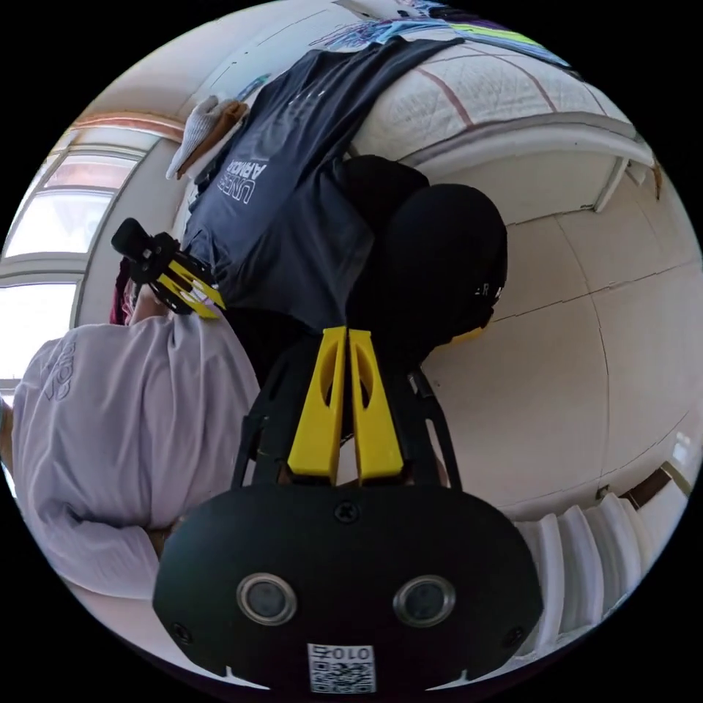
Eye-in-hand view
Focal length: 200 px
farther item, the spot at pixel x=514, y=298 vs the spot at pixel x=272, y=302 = spot at pixel x=514, y=298
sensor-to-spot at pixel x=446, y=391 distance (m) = 0.64
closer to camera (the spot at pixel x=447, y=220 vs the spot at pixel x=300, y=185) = spot at pixel x=447, y=220
